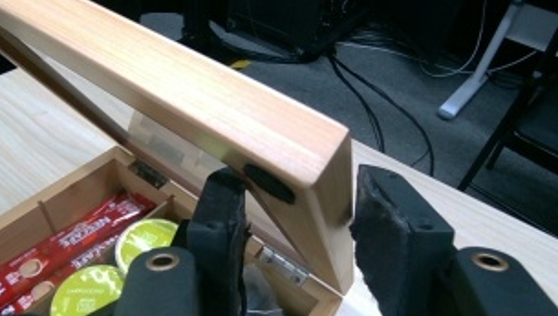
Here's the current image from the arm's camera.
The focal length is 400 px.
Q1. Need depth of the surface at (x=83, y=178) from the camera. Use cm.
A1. 31.2 centimeters

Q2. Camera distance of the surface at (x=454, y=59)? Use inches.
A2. 79.5 inches

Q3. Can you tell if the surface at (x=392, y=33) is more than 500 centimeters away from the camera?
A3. no

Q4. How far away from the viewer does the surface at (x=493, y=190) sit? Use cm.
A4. 140.4 centimeters

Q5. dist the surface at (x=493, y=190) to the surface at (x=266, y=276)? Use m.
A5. 1.355 meters

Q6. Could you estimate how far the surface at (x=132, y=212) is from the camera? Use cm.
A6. 31.7 centimeters

